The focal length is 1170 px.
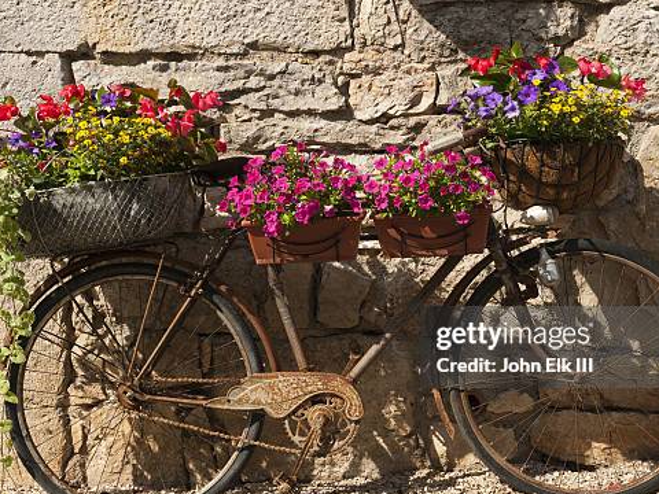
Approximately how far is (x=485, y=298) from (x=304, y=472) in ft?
3.33

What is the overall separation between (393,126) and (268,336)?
968 millimetres

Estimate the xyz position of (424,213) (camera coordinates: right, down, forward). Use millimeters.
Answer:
(321, -113, 3942)

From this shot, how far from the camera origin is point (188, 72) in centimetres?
450

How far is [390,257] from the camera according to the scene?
13.3ft

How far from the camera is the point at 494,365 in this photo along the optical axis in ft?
14.7

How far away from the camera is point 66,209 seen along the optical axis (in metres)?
3.91

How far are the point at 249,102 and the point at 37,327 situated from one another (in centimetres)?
116

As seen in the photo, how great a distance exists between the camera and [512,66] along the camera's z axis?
405 cm

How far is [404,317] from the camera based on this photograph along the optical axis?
419cm

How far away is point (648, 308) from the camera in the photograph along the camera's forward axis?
4499 mm

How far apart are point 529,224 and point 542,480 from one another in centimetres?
101

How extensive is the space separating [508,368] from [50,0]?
2.24 metres

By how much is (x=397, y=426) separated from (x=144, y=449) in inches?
38.6

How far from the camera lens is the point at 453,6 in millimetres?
4492

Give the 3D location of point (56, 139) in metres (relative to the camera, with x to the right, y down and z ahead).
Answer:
(-0.94, -0.37, 4.06)

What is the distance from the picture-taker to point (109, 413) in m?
4.54

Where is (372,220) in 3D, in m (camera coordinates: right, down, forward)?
(0.15, -0.09, 4.09)
